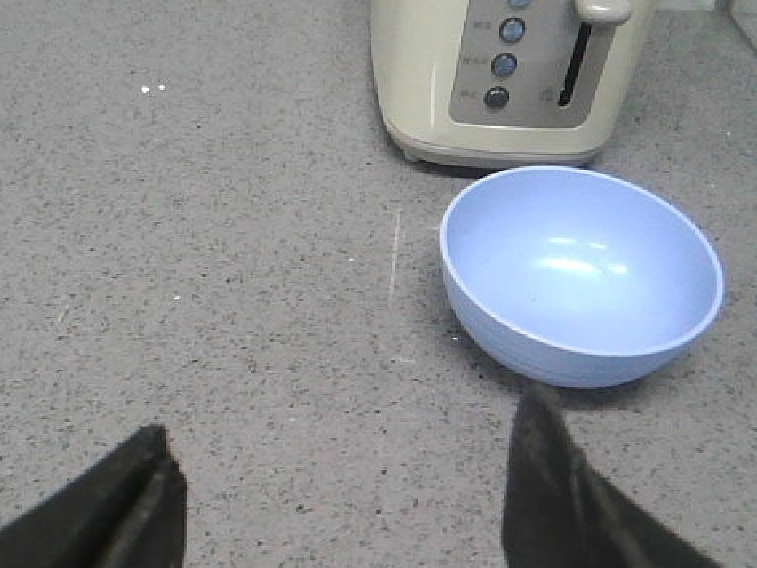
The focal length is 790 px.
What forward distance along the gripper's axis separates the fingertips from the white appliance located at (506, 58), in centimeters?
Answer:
Looks like 35.9 cm.
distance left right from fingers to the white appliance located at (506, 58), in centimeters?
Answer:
Approximately 8.5 cm right.
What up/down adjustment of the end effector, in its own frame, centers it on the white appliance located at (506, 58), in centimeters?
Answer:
Move 5.1 cm up.
